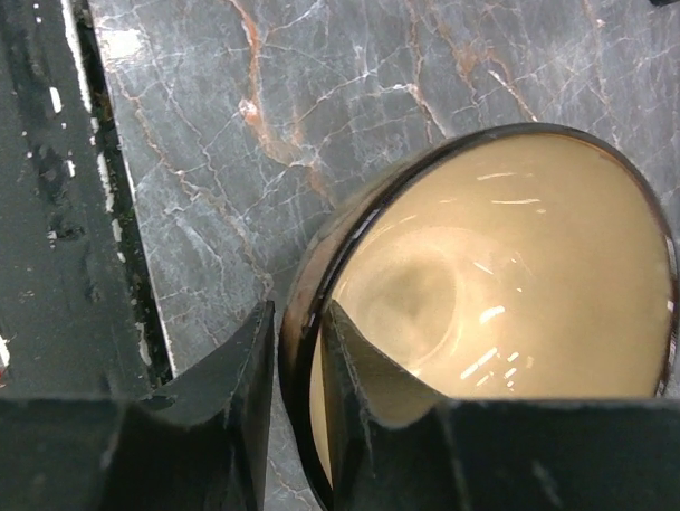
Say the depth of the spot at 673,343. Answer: About 162 mm
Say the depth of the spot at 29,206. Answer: About 135 mm
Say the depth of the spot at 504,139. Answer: About 135 mm
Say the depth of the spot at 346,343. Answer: About 106 mm
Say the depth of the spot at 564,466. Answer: About 33 mm
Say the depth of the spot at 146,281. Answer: About 153 mm
